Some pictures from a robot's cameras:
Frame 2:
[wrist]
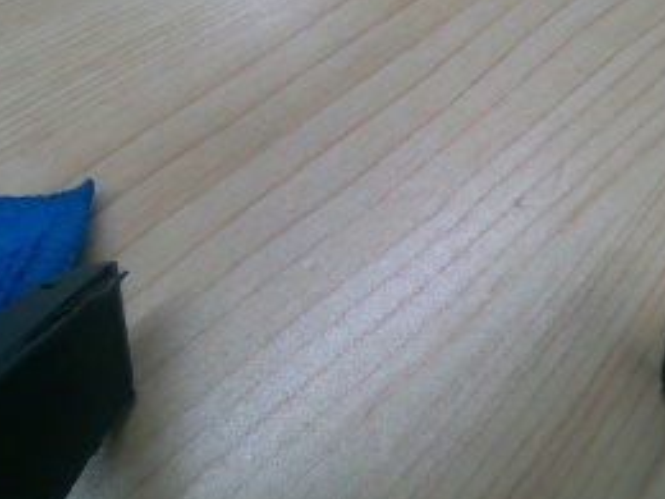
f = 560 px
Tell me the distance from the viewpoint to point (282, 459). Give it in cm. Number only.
9.1
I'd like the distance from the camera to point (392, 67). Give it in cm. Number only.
12.6
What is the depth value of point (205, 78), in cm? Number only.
12.6
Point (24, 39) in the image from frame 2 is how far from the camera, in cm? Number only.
13.2
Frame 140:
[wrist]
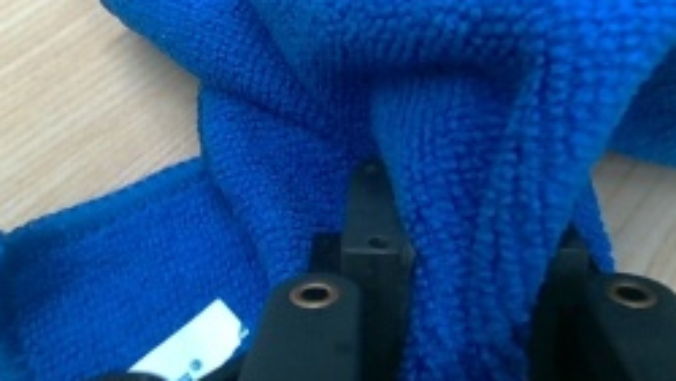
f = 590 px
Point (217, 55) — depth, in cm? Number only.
10.2
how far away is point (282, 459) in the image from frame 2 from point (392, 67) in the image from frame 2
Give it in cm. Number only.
8.6
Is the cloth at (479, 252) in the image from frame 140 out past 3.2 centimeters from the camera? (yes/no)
yes
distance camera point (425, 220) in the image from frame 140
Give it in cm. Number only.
8.0
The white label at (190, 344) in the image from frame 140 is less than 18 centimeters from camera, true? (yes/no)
yes
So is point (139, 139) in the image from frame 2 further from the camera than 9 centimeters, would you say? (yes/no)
yes
